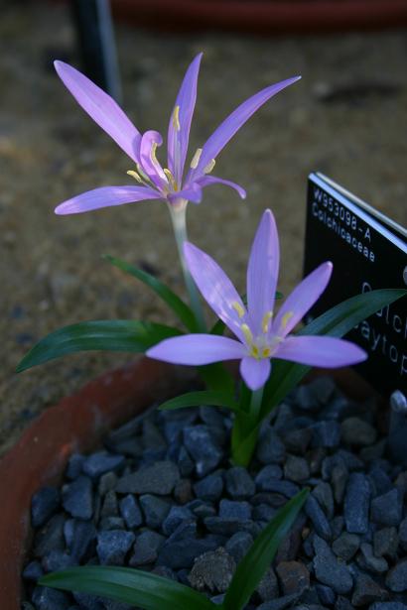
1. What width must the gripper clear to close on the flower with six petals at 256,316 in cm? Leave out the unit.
4.5
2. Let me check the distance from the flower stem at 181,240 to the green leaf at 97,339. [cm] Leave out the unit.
3.2
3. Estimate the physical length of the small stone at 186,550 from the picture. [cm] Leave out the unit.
1.6
